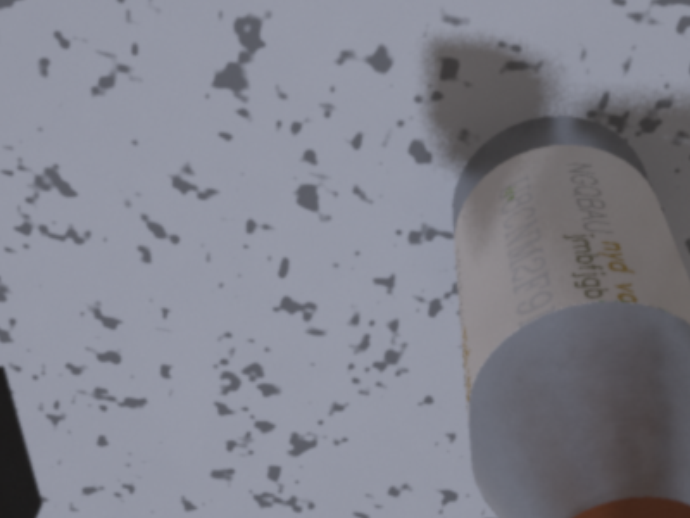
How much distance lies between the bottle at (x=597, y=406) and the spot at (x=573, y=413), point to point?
0.4 centimetres
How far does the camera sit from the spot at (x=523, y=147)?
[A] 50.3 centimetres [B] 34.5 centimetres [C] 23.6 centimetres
[C]
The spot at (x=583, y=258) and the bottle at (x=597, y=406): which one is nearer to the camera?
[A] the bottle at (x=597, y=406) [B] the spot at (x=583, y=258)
[A]
